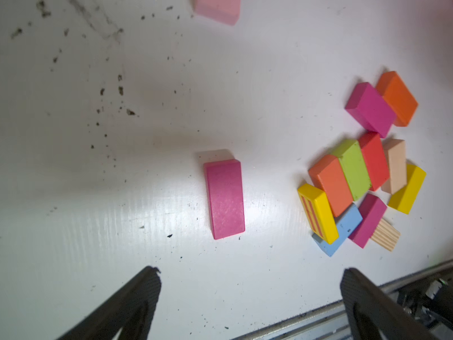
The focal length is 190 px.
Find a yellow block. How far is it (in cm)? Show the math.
Location: (313, 199)
Edge pixels: (308, 184), (330, 244)
Size in the image = sqrt((330 - 308)**2 + (244 - 184)**2) = 64 px
True size ~ 6.2 cm
Depth = focal length * true size / size in the image = 190 * 6.2 / 64 = 18.4 cm
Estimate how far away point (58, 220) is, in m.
0.127
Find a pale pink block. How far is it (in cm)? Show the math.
Location: (223, 16)
Edge pixels: (196, 12), (239, 12)
Size in the image = 239 - 196 = 43 px
True size ~ 3.0 cm
Depth = focal length * true size / size in the image = 190 * 3.0 / 43 = 13.3 cm
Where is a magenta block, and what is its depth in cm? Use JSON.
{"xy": [372, 209], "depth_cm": 23.1}
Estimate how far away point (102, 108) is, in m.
0.124
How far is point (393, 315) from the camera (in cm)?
6.4
